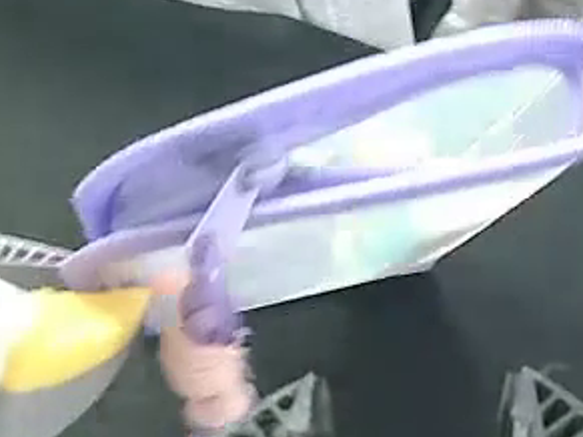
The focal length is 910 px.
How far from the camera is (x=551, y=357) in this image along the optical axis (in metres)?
0.357

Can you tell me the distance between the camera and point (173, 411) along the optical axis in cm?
33.8

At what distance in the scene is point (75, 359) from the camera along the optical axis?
18.0cm

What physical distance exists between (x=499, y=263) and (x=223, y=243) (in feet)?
0.686

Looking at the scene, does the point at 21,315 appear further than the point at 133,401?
No

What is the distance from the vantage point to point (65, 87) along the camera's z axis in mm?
448

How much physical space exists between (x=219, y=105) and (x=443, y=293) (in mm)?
148

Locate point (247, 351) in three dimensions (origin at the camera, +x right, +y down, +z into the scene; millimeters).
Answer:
(-17, 52, 355)

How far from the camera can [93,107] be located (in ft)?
1.443

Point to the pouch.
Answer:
(377, 173)

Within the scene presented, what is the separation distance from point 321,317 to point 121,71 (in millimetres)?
172

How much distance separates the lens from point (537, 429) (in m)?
0.116

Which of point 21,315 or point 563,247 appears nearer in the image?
point 21,315

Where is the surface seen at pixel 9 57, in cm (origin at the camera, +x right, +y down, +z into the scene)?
(-13.4, -7.7, 46.1)

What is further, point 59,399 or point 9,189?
point 9,189

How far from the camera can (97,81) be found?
0.452m

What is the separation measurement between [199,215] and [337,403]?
15.2 centimetres

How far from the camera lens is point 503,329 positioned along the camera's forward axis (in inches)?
14.37
